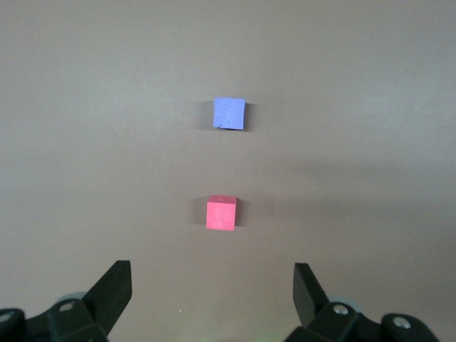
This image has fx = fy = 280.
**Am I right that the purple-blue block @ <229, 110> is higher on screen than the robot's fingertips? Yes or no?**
Yes.

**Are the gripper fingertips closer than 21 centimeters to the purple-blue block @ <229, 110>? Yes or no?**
No

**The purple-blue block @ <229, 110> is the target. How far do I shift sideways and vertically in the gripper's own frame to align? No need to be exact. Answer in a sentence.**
To center the purple-blue block @ <229, 110> on the tool axis, the gripper moves 1 centimeter to the right and 15 centimeters up.

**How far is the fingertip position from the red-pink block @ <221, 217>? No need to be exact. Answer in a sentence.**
Measured from the fingertips, the red-pink block @ <221, 217> is 42 centimeters away.

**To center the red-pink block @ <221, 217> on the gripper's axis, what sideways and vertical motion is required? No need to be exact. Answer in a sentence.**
To line the gripper up with the red-pink block @ <221, 217> in its own frame, it should move 1 centimeter left and 7 centimeters down.

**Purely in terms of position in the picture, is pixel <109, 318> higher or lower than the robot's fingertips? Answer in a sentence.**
In the picture, pixel <109, 318> appears lower than the robot's fingertips.

